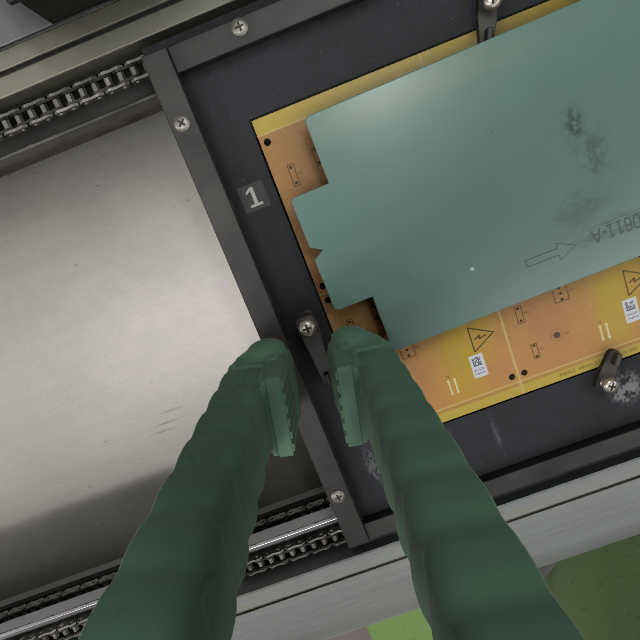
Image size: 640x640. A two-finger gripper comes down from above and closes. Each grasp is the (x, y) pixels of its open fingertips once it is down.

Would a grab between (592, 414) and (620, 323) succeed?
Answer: Yes

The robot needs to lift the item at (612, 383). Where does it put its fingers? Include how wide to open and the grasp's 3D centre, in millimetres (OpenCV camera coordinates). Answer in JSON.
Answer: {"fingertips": [[575, 368], [636, 371]], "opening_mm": 31, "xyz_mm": [142, 25, 263]}

